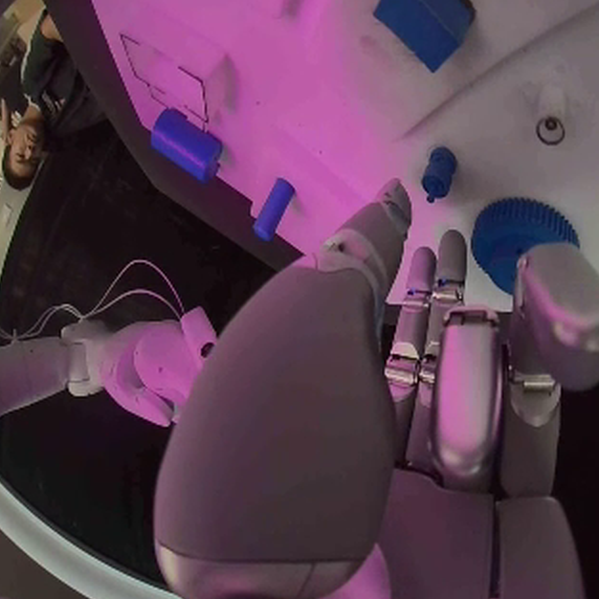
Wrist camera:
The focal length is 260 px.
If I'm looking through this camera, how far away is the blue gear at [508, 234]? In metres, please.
Roughly 0.096 metres.
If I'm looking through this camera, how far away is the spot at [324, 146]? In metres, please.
Roughly 0.150 metres.
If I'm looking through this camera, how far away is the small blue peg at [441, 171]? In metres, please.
Roughly 0.097 metres.
